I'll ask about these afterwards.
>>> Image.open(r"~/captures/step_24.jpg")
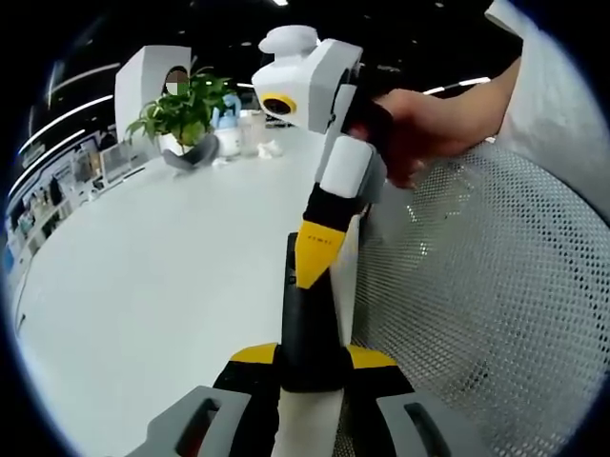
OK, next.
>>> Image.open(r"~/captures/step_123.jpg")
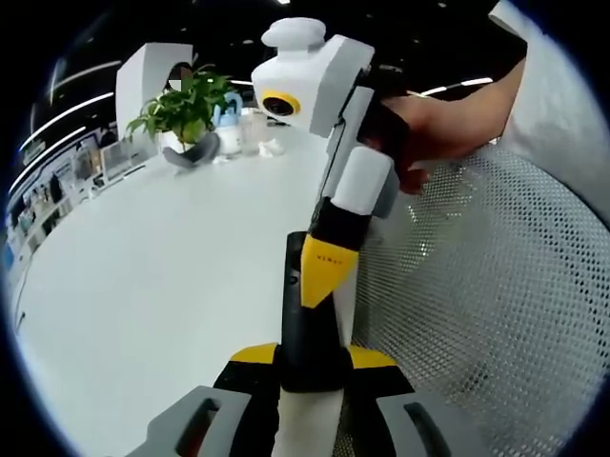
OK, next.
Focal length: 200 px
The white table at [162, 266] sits 6.8 inches from the camera.
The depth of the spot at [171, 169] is 18.6 inches.
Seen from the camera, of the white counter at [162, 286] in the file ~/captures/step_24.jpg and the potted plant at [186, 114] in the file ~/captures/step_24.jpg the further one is the potted plant.
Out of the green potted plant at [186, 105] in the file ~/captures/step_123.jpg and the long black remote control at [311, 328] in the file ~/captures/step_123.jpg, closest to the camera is the long black remote control.
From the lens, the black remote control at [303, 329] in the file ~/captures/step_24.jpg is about 4.7 inches away.
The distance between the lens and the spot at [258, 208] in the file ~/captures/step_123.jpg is 10.7 inches.
